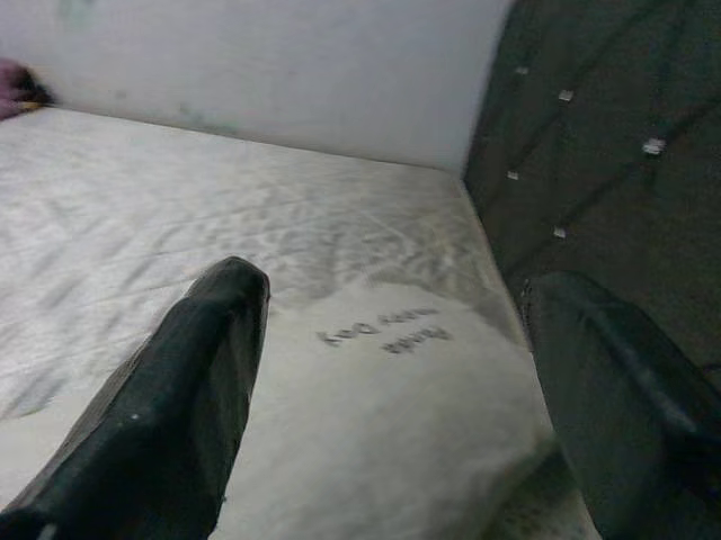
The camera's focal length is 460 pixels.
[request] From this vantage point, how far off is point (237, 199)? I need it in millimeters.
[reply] Roughly 1008 millimeters.
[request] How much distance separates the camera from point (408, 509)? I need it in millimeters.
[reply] Roughly 335 millimeters.
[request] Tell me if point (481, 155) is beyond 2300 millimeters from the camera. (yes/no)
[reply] No.
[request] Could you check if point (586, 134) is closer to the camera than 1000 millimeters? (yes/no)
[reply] Yes.
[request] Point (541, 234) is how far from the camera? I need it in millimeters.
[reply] Roughly 743 millimeters.
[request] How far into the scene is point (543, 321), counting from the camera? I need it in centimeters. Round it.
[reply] Roughly 10 centimeters.
